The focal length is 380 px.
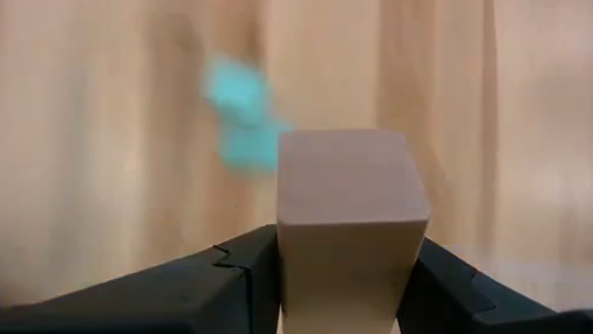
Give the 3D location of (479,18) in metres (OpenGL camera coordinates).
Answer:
(0.151, 0.123, -0.315)

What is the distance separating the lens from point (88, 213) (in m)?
0.249

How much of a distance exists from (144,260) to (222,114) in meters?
0.113

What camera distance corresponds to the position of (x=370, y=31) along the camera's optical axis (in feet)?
0.969

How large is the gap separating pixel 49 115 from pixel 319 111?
0.183 meters

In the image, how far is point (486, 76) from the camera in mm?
312

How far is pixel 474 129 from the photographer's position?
306mm

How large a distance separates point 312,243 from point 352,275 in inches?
0.58

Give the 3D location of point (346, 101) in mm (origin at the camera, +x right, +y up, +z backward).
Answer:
(37, 49, -287)

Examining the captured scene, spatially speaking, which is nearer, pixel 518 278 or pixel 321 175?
pixel 321 175

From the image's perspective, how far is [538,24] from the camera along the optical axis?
0.325 m

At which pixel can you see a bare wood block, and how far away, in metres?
(350, 227), 0.075 metres

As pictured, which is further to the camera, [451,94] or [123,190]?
[451,94]

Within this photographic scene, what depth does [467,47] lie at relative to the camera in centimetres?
31.0

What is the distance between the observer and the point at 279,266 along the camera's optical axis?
90 millimetres

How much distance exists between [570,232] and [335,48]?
9.80 inches

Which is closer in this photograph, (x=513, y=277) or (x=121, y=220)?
(x=121, y=220)

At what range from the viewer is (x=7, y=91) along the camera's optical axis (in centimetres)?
24.6
